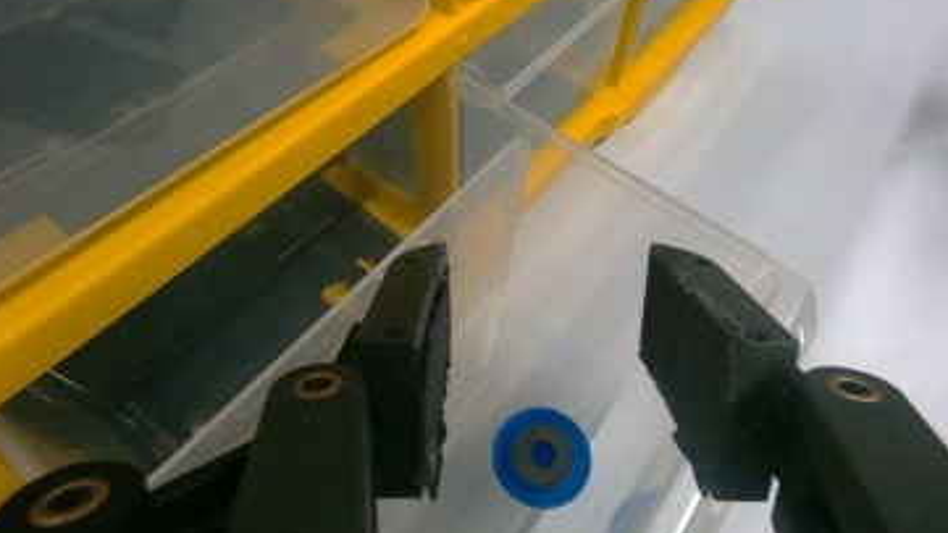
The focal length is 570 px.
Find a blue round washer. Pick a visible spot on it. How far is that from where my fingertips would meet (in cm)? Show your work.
Where the fingertips would meet: at (547, 292), depth ≈ 11.4 cm
Blue round washer: at (542, 471), depth ≈ 16.5 cm
Forward = object depth − fingertip depth = 16.5 − 11.4 = 5.1 cm
Right of the fingertips ≈ 0.3 cm
Down from the fingertips ≈ 5.5 cm
Straight-line distance = √(forward² + right² + down²) = √(5.1² + 0.3² + 5.5²) = 7.5 cm
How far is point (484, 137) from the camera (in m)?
0.163
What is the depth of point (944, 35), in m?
0.362
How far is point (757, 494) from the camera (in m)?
0.072
